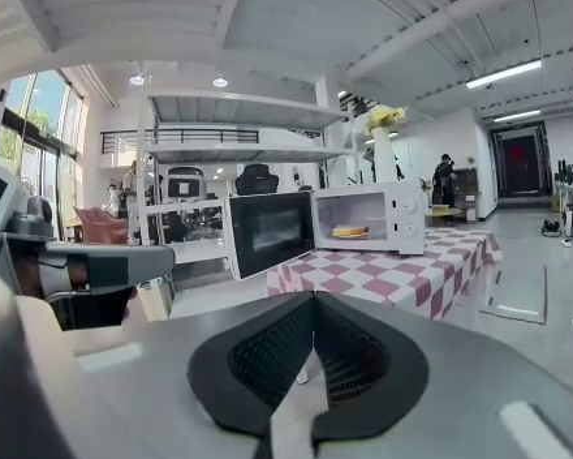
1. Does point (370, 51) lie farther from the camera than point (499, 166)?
No
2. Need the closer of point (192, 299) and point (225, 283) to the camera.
Point (192, 299)
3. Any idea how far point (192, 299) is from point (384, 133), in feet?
7 feet
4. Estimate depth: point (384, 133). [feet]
2 feet
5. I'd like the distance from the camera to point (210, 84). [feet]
9 feet
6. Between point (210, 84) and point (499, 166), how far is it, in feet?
24 feet
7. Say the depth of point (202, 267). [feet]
8 feet
